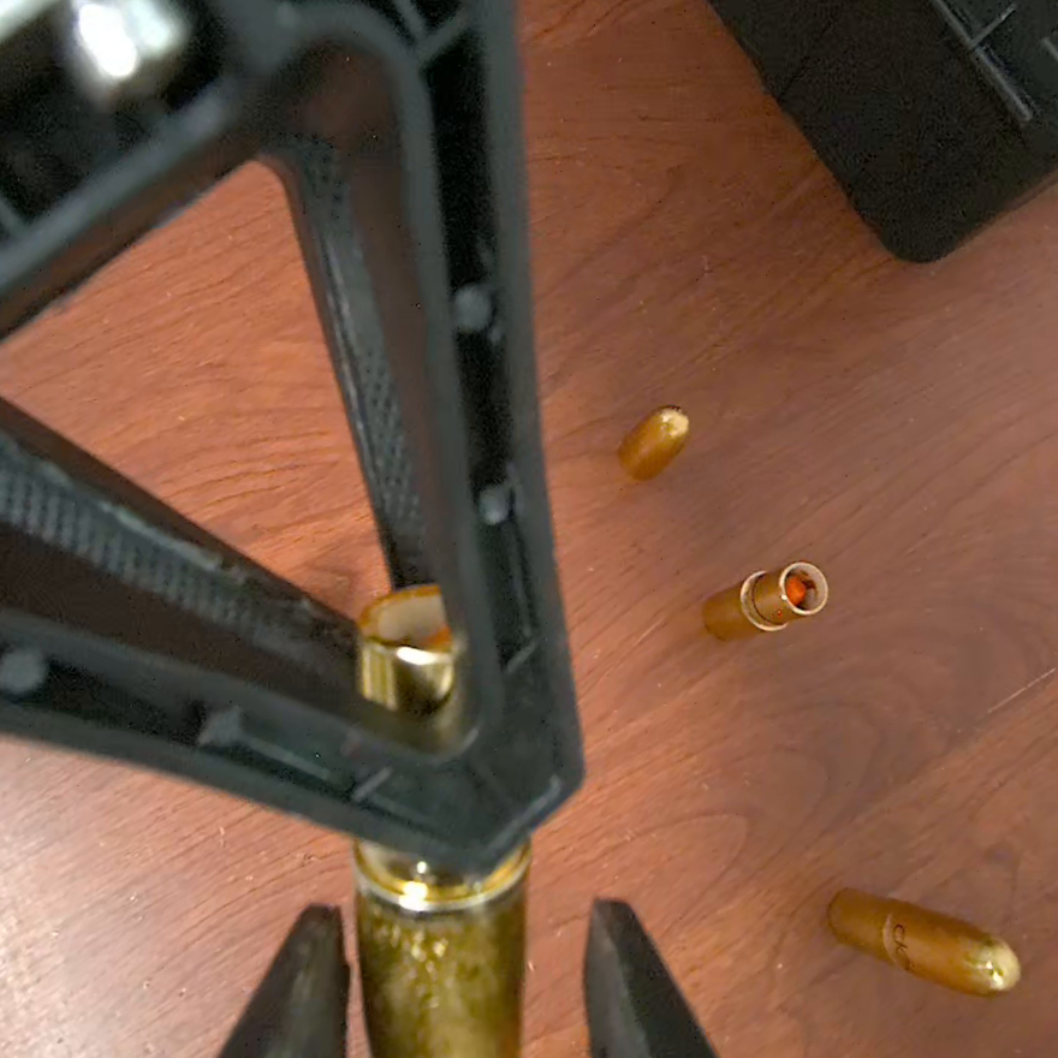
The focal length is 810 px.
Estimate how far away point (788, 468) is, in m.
0.336
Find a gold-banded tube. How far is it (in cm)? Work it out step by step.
Location: (934, 945)
Edge pixels: (828, 909), (1019, 976)
Apparent size = √((1019 − 828)² + (976 − 909)²) = 202 px
True size ≈ 6.5 cm
Distance from the camera = focal length × true size ÷ apparent size = 810 × 6.5 ÷ 202 = 26.1 cm
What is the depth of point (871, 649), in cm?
32.0
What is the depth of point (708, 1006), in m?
0.278
